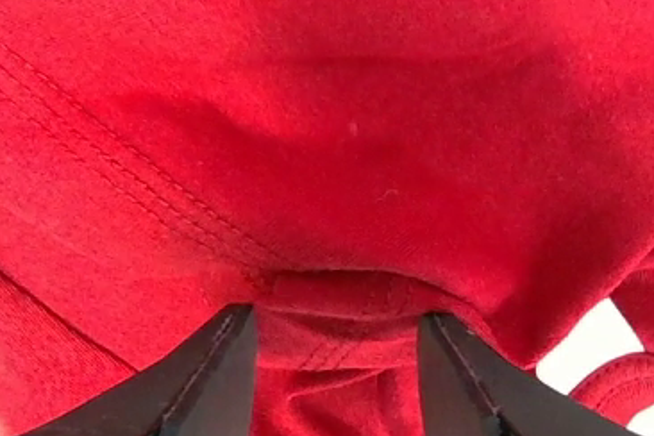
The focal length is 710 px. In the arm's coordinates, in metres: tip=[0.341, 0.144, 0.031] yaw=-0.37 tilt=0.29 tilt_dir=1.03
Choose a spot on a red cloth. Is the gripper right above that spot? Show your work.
Red cloth: pixel (127, 67)
Where the gripper would land: (331, 284)
Offset right in the image ≈ -0.037 m
Offset up in the image ≈ 0.051 m
Image right, in the arm's axes = (cos(yaw), sin(yaw)) = (cos(-0.37), sin(-0.37)) = (0.932, -0.362)
Image up, in the arm's axes = (-sin(yaw), cos(yaw)) = (0.362, 0.932)
Move = offset right × image right + offset up × image up = -0.037 × (0.932, -0.362) + 0.051 × (0.362, 0.932) = (-0.016, 0.061) m
Goal = tip + move = (0.341, 0.144) + (-0.016, 0.061) = (0.325, 0.205) m
Length of the move = √((-0.016)² + 0.061²) = 0.063 m
Lined up (within 0.02 m)? 0.063 ≥ 0.02, so no
